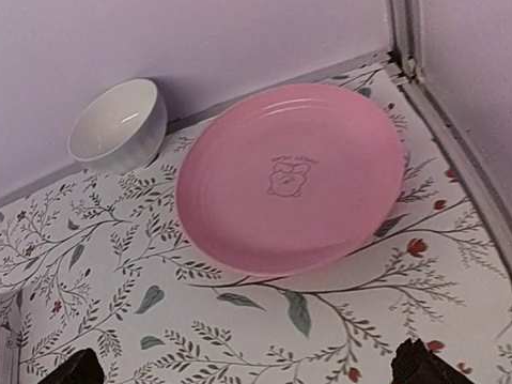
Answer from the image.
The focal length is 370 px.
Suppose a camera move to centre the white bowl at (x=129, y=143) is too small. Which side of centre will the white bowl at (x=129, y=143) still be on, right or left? left
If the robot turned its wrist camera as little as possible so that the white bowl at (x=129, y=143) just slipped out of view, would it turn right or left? right
